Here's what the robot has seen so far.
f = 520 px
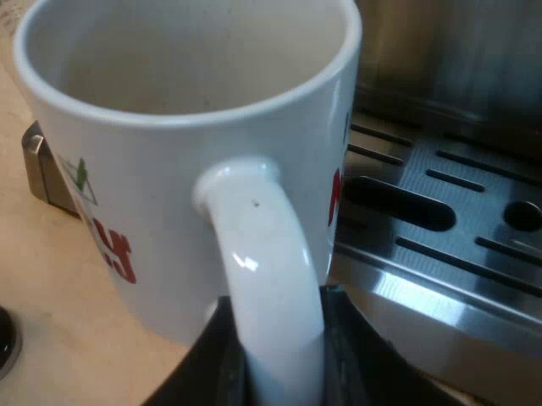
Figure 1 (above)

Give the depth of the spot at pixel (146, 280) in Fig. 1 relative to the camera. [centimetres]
approximately 14.1 cm

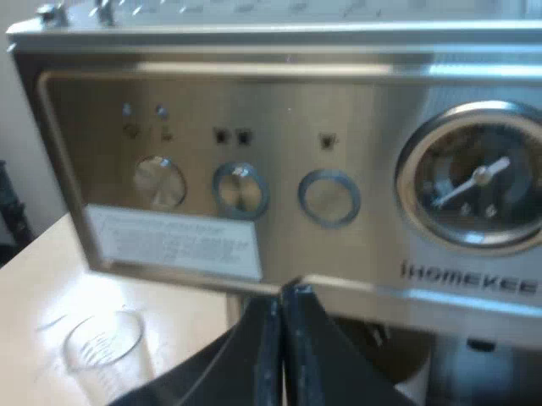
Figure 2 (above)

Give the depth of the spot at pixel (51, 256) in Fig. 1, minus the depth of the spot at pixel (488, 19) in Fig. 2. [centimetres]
18.3 cm

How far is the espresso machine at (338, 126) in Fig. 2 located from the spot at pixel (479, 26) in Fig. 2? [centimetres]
approximately 4.4 cm

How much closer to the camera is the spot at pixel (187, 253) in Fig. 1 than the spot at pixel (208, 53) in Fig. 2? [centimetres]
2.2 cm

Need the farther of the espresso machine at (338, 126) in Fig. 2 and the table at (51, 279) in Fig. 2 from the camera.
the table

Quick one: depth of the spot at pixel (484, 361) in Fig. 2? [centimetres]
approximately 30.8 cm

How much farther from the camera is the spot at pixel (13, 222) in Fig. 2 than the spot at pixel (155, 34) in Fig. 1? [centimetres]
85.3 cm

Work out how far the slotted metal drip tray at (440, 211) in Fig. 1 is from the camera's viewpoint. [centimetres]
approximately 25.3 cm

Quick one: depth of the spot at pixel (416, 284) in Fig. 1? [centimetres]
approximately 22.8 cm

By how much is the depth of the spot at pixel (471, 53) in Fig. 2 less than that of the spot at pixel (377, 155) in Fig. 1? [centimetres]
15.0 cm

